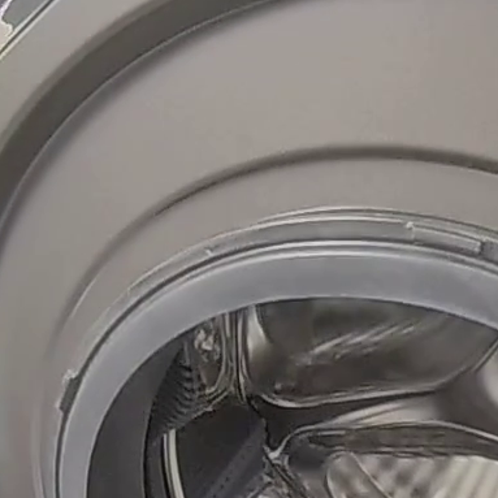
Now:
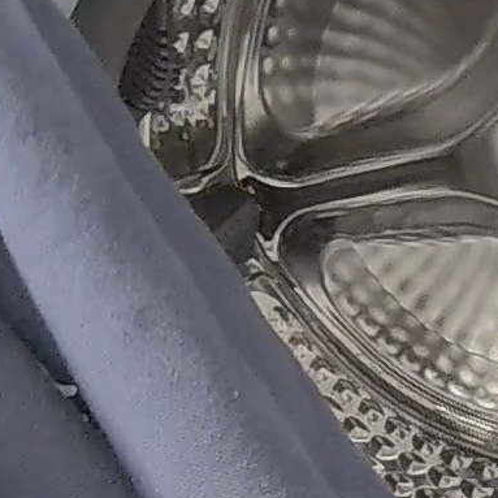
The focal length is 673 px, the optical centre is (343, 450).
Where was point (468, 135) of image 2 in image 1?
[456, 375]
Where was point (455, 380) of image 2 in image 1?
out of view
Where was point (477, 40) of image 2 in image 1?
hidden
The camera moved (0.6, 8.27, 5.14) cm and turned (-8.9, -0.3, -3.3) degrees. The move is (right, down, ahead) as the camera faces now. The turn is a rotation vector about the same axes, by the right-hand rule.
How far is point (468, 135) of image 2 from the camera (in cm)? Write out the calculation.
Match in image 1: (456, 375)
Lens distortion: too large to triangulate
Depth by eye ~ 43.3 cm
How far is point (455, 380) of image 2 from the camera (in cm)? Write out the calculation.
Match in image 1: out of view, so can't triangulate
Depth by eye ~ 54.9 cm
